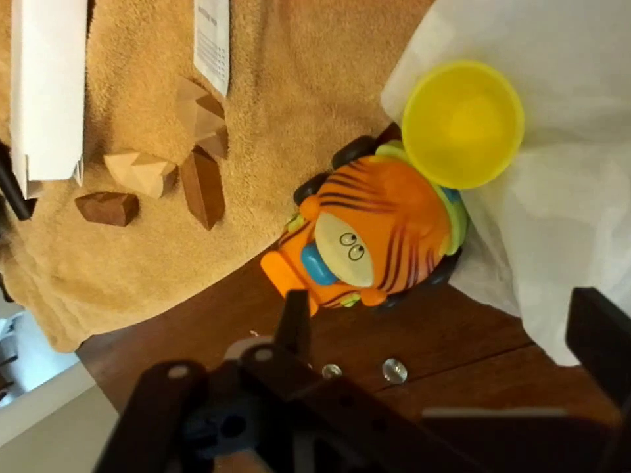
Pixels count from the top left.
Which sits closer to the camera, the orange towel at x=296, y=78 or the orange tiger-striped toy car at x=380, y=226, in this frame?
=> the orange tiger-striped toy car
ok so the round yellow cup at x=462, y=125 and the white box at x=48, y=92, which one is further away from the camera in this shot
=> the white box
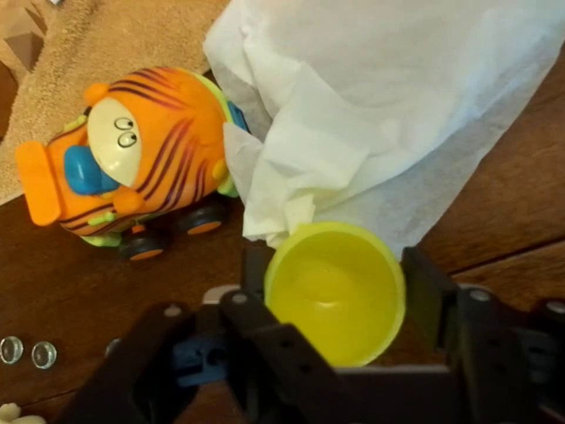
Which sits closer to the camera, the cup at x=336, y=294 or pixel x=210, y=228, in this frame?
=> the cup at x=336, y=294
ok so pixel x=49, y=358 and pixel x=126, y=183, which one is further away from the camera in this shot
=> pixel x=49, y=358
